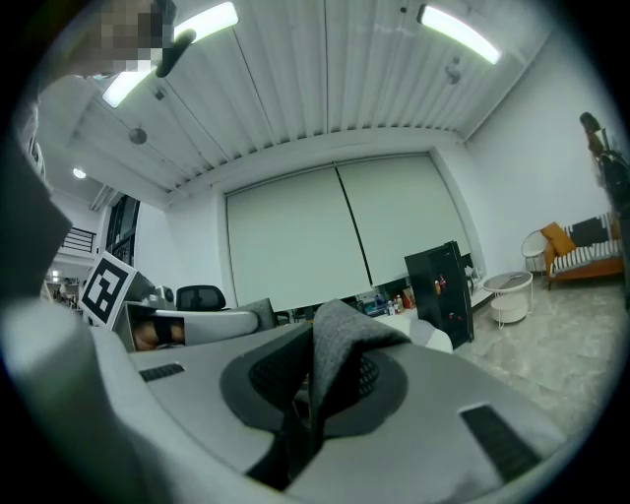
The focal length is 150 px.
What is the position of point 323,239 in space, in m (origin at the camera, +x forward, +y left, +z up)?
(1.814, -0.098, 0.130)

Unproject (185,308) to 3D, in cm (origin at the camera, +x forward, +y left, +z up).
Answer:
(67.2, 76.0, -34.3)

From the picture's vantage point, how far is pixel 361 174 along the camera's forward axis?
6.323 ft

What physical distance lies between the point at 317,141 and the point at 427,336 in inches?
101.25

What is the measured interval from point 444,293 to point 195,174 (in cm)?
359.6

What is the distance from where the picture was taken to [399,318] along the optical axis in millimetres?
1346

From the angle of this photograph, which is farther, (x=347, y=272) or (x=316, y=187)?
(x=316, y=187)

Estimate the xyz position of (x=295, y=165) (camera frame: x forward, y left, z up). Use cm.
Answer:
(191.3, 27.5, 118.6)

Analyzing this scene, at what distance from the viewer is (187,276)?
1.666 metres

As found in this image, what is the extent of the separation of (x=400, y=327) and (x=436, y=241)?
128.4 centimetres

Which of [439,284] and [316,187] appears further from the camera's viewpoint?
[316,187]

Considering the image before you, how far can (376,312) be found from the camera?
5.651 ft

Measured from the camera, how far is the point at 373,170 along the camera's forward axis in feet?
6.325

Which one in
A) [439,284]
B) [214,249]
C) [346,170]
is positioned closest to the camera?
[439,284]

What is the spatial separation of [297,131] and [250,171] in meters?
0.838

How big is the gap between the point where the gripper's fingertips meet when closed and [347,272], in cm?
168.6

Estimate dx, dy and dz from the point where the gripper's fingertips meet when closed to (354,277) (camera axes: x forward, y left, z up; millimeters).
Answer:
(1611, -476, -267)

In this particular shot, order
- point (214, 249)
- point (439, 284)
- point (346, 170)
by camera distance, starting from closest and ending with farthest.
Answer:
point (439, 284) < point (214, 249) < point (346, 170)

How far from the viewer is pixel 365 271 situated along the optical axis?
5.639 ft

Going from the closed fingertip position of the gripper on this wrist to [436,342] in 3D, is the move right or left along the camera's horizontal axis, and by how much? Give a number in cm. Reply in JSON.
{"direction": "right", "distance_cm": 102.7}

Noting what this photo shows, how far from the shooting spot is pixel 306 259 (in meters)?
1.790

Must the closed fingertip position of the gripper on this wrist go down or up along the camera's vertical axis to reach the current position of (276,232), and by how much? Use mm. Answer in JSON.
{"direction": "up", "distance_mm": 278}

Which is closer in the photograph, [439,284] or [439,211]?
[439,284]

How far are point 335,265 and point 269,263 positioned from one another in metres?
0.820

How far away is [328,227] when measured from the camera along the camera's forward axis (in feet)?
6.016

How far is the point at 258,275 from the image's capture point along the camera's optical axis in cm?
180.3

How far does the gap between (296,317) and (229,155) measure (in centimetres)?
267.1
